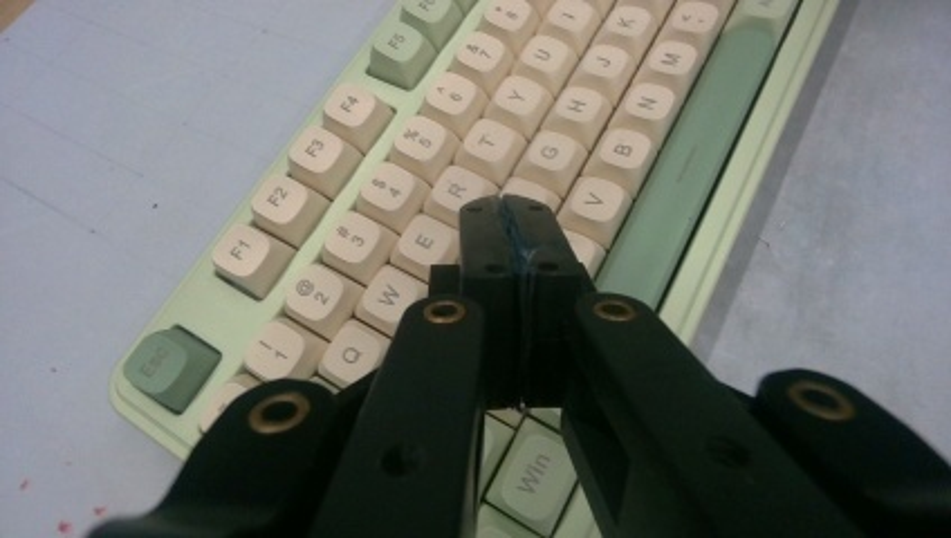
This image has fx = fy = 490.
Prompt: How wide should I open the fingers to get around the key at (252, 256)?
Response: That'd be about 18 mm.

